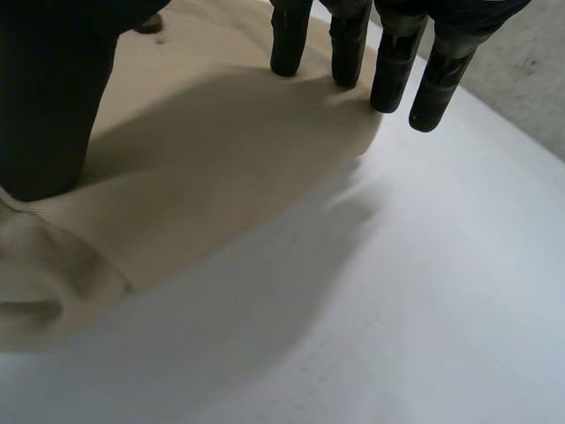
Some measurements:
Prompt: 30 centimetres — is pixel (561, 109) closer than that to the camera?
Response: Nope.

Prompt: I want to know how far pixel (420, 64) is from the camera.
Response: The range from the camera to pixel (420, 64) is 53.4 centimetres.

Prompt: camera to pixel (452, 100) distance pls
Response: Looking through the camera, pixel (452, 100) is about 46.9 centimetres away.

